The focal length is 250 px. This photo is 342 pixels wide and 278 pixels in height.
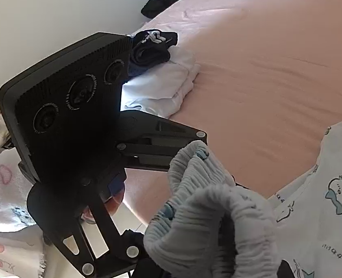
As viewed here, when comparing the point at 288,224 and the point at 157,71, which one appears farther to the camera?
the point at 157,71

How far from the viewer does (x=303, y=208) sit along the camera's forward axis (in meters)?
0.213

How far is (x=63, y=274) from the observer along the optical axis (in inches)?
62.20

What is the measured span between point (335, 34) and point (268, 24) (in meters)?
0.182

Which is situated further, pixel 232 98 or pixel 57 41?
pixel 57 41

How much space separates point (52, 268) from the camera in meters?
1.690

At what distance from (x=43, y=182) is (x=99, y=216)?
47mm

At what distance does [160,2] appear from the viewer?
202.9 centimetres

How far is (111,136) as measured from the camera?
0.561 feet

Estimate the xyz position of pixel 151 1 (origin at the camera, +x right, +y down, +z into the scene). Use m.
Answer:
(-0.225, -1.257, 2.046)

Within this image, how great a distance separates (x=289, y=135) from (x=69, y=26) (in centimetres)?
216.4

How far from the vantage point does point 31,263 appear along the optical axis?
1.688 metres

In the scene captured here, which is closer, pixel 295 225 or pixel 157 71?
pixel 295 225

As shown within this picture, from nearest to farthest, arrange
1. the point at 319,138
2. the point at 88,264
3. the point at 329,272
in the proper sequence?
1. the point at 88,264
2. the point at 329,272
3. the point at 319,138

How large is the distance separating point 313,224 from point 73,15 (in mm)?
2294

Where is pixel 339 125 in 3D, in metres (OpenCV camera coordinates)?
(0.198, -0.022, 0.249)

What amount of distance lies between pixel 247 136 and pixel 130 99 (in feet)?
0.713

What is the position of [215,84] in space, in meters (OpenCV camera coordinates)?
(0.079, -0.101, 0.453)

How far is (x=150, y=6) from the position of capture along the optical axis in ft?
6.677

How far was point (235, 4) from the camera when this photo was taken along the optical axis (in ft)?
2.451

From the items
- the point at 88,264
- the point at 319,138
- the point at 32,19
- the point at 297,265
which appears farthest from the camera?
the point at 32,19

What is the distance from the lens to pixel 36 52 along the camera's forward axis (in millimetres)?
1827

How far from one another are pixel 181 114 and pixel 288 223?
0.906 feet
